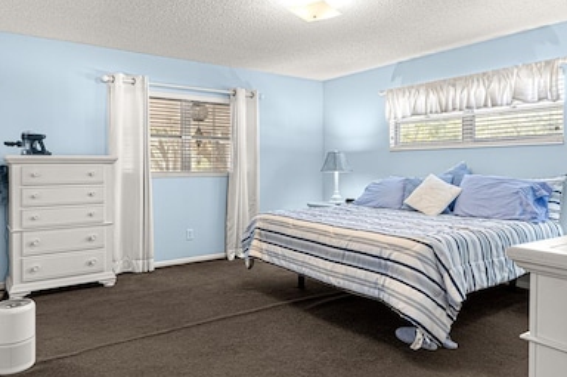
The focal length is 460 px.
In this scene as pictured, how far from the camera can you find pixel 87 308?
3.59 m

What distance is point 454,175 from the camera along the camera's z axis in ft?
15.4

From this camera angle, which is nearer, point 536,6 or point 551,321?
point 551,321

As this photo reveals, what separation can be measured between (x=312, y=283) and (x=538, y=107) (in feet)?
8.73

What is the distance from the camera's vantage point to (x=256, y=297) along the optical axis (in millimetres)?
3911

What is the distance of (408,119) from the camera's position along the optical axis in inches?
212

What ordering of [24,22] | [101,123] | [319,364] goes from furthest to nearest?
1. [101,123]
2. [24,22]
3. [319,364]

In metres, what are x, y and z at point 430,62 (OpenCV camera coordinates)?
(1.65, -1.43, 5.19)

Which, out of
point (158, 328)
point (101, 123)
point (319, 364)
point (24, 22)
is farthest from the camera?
point (101, 123)

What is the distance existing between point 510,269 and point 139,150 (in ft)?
11.8

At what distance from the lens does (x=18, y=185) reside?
3.74m

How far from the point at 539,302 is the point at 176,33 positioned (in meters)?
3.83

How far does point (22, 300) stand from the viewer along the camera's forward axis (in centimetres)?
254

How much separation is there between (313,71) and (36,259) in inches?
155

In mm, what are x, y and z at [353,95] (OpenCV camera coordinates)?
(923, -1251, 6099)

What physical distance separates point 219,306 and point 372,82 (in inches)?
141

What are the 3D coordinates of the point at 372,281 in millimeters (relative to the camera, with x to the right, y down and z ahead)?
(556, 582, 2949)

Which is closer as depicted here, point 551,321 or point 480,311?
point 551,321

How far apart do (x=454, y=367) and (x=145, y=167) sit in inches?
137

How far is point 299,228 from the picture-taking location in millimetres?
3670

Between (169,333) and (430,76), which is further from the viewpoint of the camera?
(430,76)

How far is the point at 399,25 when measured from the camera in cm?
409

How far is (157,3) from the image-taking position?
3414 millimetres
